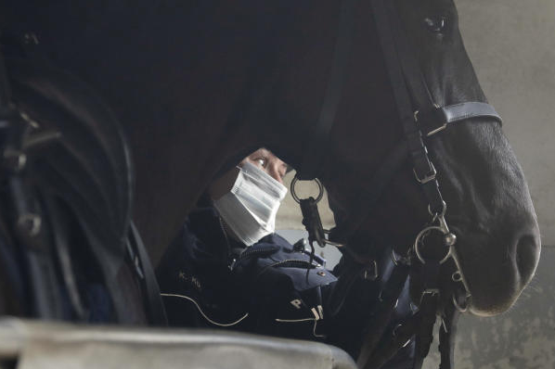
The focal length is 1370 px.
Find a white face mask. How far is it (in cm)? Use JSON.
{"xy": [251, 204], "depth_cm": 259.3}
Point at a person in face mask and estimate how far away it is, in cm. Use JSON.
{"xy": [257, 268], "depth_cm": 226.8}
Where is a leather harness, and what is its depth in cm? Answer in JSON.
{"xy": [410, 149], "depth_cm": 166.5}
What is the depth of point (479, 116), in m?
1.685
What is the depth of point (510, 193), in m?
1.676
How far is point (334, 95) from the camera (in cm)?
163.8
